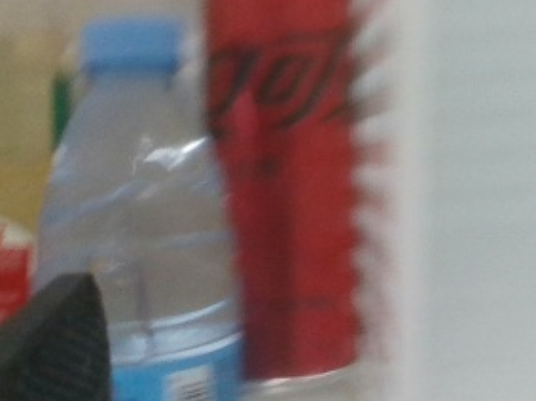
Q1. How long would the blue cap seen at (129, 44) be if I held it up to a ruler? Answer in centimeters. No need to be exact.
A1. approximately 3 cm

